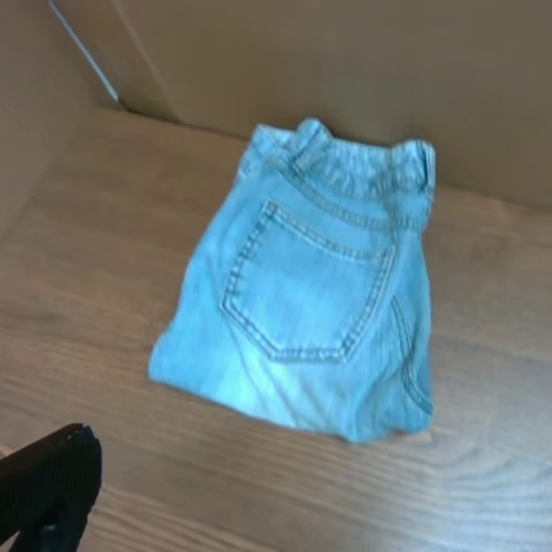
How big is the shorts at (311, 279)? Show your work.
Real size ≈ 27.5 cm
Endpoints: (283, 425), (340, 139)
Apparent size = sqrt((340 - 283)^2 + (425 - 139)^2) = 292 px
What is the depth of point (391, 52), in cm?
38.7
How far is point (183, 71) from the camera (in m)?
0.490
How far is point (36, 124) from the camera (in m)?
0.526
